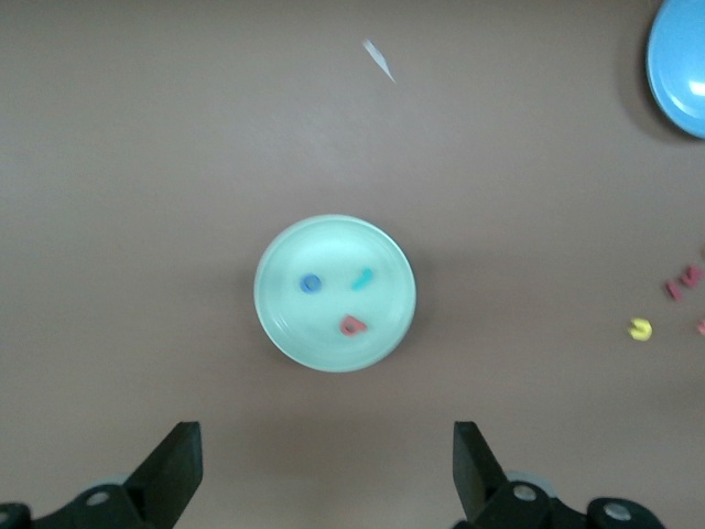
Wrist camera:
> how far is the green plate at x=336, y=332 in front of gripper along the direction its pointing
roughly 0.387m
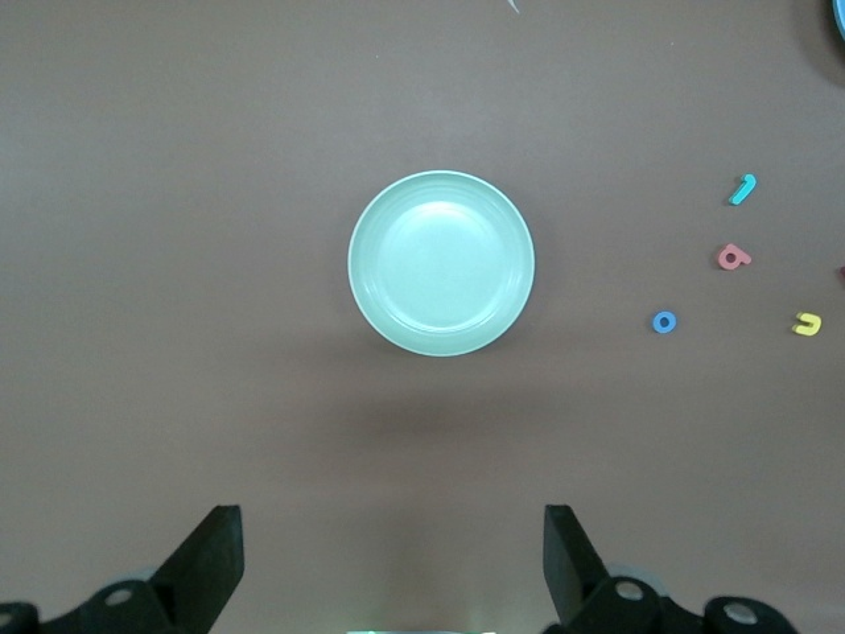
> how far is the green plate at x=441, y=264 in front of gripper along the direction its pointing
roughly 0.407m
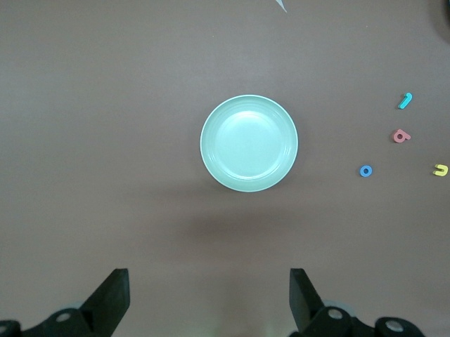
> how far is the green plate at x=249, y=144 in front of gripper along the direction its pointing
roughly 0.415m
